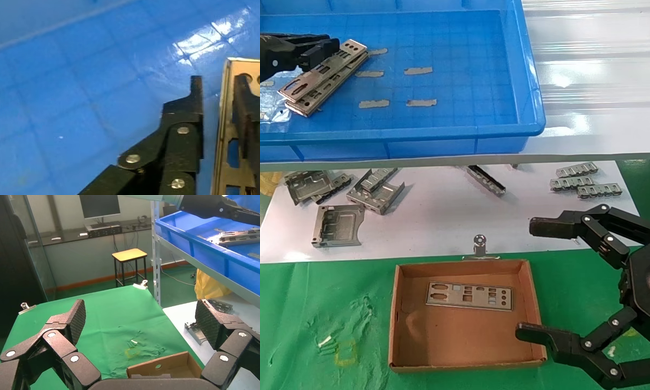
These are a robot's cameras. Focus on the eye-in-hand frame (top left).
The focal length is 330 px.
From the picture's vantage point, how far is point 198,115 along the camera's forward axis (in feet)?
0.416

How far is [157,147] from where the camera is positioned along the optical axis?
11.3cm

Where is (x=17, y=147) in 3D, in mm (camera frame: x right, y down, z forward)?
(-56, 25, 188)

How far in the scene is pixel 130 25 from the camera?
229 mm

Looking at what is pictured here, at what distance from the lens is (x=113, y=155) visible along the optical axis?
176 millimetres

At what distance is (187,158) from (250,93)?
56 mm

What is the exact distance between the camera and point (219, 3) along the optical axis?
23.1cm

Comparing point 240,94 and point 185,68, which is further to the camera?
point 185,68

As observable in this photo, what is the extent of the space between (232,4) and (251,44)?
0.041m

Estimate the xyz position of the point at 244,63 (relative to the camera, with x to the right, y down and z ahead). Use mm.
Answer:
(64, -19, 180)

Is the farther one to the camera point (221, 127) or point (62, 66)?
point (62, 66)

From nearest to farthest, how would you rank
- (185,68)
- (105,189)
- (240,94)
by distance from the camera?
(105,189) → (240,94) → (185,68)

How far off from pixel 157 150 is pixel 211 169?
66 mm

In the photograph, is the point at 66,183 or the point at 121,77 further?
the point at 121,77

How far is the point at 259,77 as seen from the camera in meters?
0.176

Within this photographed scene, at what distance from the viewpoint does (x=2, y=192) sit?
0.175 m

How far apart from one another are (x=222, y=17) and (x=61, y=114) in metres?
0.121

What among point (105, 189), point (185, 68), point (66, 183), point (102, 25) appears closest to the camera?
point (105, 189)

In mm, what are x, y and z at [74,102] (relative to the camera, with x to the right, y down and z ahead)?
(-30, 3, 199)

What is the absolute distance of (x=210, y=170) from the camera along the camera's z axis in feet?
0.542

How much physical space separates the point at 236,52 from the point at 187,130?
0.346 ft

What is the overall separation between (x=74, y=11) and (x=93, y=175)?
4.53 inches

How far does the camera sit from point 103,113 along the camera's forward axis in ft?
0.629
